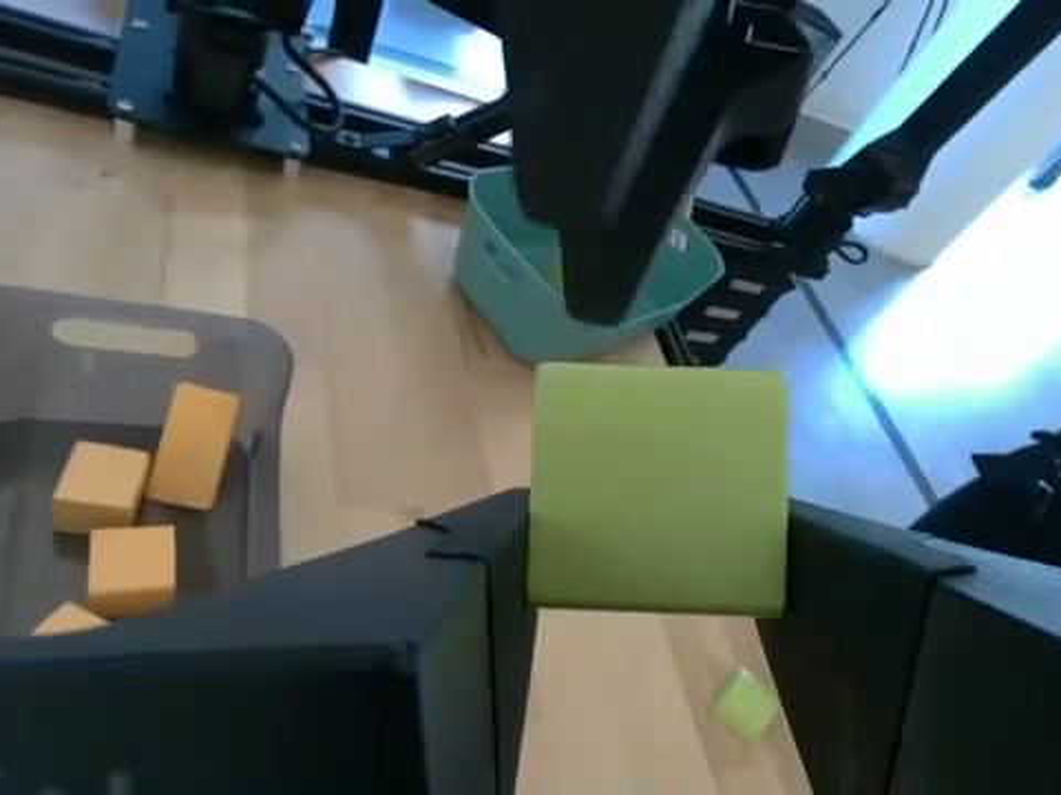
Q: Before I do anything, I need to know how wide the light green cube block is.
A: 3.5 cm
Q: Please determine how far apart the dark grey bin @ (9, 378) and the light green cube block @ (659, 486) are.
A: 36.6 cm
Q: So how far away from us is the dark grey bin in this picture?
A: 33.2 cm
